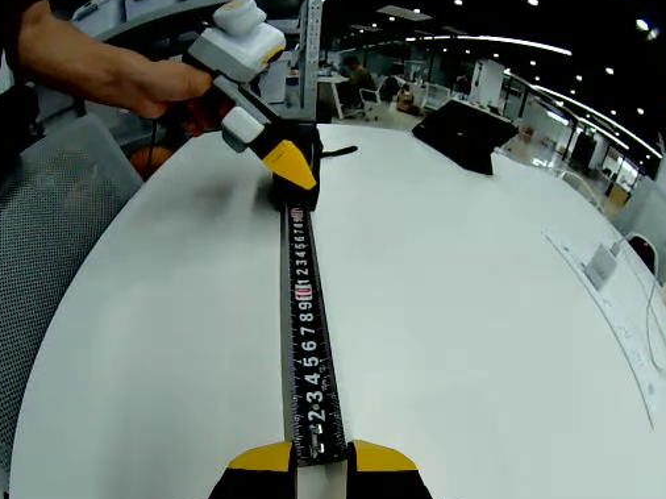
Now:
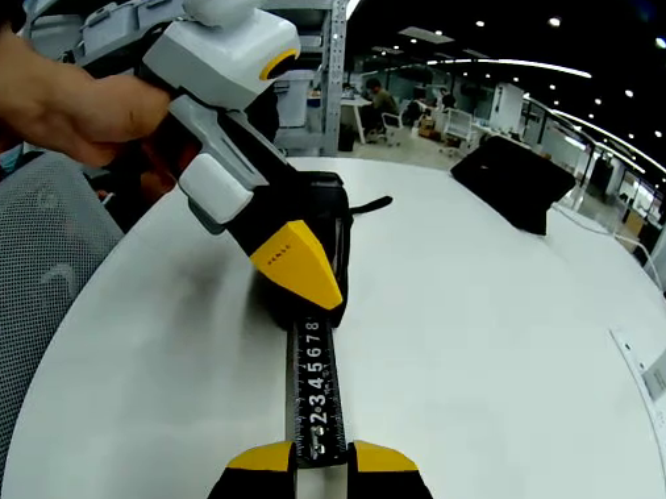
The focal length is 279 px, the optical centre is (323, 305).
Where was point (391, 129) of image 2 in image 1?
[369, 104]
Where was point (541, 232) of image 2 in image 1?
[488, 172]
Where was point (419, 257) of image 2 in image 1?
[375, 180]
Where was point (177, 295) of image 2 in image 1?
[200, 206]
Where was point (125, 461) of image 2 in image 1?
[166, 293]
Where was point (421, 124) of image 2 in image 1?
[400, 99]
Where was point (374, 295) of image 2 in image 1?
[340, 198]
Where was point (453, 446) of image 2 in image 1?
[398, 270]
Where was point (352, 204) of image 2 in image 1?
[324, 148]
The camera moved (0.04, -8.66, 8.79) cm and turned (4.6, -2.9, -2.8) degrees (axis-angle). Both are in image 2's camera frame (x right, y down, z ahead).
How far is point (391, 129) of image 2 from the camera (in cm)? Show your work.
Same point in image 1: (369, 104)
Lens distortion: too large to triangulate
Depth ≈ 362.5 cm
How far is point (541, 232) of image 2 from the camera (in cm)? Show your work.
Same point in image 1: (488, 172)
Lens distortion: too large to triangulate
Depth ≈ 34.0 cm
